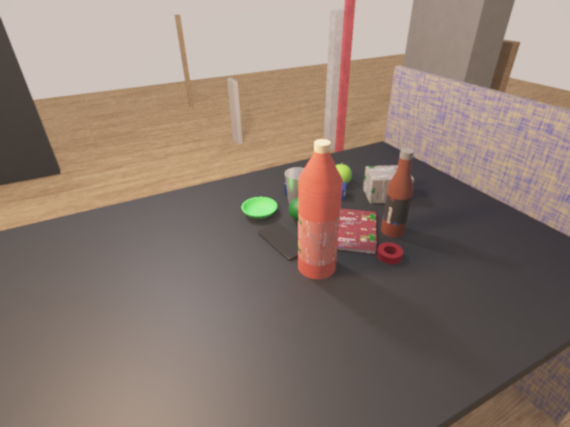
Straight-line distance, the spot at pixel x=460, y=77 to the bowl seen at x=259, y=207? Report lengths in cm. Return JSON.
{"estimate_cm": 144.8}
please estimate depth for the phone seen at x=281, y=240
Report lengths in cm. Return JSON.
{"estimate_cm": 93.0}
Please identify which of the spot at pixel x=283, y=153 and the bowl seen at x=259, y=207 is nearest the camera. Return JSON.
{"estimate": "bowl seen at x=259, y=207"}
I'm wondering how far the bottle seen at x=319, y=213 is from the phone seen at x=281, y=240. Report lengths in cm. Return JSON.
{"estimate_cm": 22.9}
